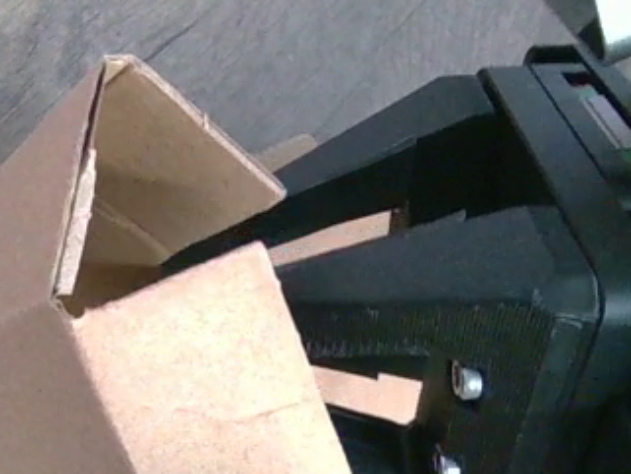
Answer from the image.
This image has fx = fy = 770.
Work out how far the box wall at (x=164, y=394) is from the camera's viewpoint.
It's about 0.088 m away.
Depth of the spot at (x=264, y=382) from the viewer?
The spot at (x=264, y=382) sits about 0.097 m away.
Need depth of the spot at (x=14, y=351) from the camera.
Around 0.102 m.
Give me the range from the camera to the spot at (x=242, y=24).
I'd say 0.276 m.
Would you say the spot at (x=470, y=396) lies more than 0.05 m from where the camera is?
yes
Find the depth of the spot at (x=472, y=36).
It's 0.356 m away.
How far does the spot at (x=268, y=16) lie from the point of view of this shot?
0.284 m from the camera.
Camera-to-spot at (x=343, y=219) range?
Looks like 0.148 m.
